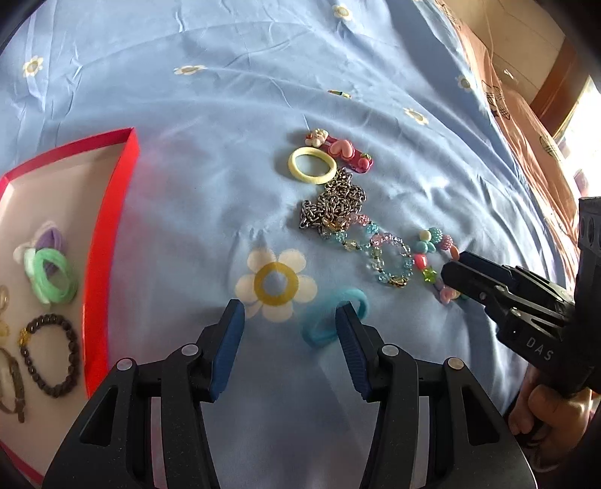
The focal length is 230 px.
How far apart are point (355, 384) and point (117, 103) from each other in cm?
34.0

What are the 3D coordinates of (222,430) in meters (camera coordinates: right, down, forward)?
(-0.032, 0.088, 0.083)

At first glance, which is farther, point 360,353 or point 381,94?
point 381,94

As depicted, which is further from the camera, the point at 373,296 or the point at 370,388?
the point at 373,296

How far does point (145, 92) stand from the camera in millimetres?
193

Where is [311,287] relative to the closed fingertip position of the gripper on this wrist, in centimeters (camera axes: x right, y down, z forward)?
(1.3, -1.2, 0.1)

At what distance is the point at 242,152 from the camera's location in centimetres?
17.1

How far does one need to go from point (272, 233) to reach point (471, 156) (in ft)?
1.055

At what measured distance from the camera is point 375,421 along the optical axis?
91 mm

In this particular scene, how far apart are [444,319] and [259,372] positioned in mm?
125

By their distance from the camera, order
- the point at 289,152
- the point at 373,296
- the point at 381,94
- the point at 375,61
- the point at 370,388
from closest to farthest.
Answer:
the point at 370,388 < the point at 373,296 < the point at 289,152 < the point at 381,94 < the point at 375,61

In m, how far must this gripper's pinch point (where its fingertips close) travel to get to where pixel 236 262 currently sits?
0.040

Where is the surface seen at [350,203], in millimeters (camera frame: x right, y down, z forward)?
(45, -33, 166)

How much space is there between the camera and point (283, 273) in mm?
135

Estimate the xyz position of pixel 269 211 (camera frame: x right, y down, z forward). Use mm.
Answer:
(-14, -24, 153)

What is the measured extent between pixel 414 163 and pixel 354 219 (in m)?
0.109

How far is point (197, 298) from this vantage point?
4.63 inches

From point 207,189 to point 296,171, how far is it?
6.6cm

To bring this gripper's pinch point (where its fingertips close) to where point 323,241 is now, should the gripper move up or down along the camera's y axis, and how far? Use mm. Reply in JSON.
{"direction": "up", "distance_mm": 39}

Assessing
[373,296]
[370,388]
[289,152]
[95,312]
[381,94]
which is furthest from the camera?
[381,94]

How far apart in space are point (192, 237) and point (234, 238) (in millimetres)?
26

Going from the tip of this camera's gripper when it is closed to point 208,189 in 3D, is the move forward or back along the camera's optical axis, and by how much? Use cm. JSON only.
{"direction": "forward", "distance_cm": 2.1}

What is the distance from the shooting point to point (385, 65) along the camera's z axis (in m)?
0.333

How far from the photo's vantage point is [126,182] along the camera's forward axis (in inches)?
5.46

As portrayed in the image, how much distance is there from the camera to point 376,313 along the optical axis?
0.415ft

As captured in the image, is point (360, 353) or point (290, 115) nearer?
point (360, 353)

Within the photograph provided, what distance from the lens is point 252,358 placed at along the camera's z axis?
0.106 m
